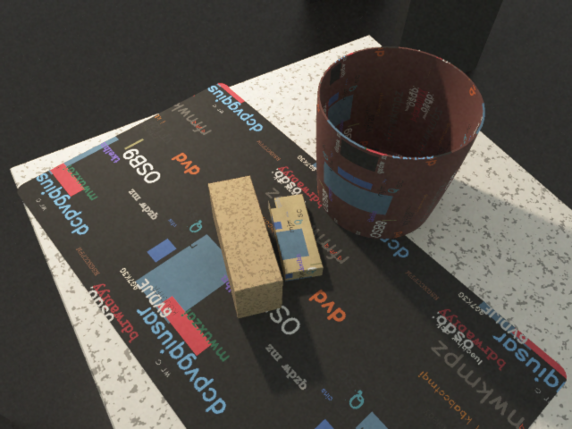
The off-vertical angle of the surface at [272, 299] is 0 deg.
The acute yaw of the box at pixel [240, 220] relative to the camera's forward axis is 18 deg.
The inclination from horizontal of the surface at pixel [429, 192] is 86 deg.
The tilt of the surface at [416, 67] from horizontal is 88 deg.
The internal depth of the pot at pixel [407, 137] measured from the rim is 0.164 m.
